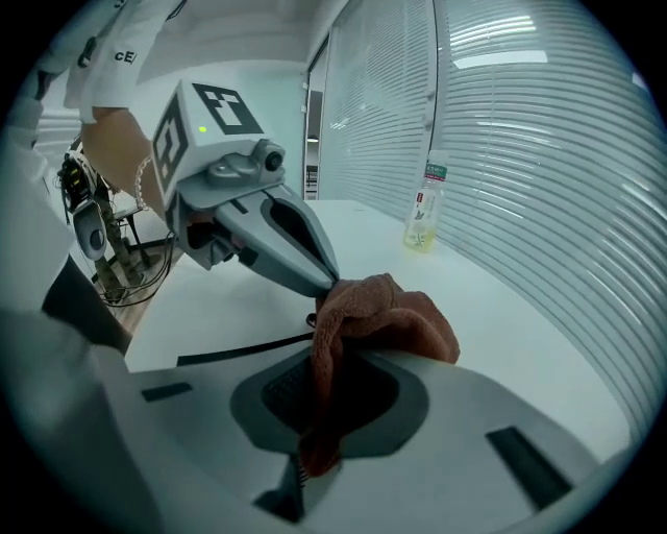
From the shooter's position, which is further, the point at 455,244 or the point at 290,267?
the point at 455,244

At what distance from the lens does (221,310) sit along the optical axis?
0.154m

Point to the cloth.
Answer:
(388, 312)

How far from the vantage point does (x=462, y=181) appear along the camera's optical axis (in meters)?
0.324

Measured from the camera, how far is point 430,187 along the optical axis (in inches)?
10.68

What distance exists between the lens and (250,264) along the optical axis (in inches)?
4.39

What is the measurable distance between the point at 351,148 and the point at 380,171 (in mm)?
313

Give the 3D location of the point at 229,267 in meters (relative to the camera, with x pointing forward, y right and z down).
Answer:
(0.224, -0.167, 0.004)

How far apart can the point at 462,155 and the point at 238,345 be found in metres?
0.591

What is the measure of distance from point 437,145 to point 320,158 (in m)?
1.068

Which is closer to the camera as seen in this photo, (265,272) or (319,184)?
(265,272)

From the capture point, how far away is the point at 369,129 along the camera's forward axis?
592 mm

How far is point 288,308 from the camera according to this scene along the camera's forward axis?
0.171 m

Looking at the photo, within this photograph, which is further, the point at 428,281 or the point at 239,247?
the point at 428,281

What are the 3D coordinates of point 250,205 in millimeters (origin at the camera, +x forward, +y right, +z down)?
(107, -64, -45)

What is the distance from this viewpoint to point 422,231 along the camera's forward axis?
0.309 m

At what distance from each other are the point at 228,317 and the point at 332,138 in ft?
4.013

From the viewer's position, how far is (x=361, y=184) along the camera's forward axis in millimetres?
750
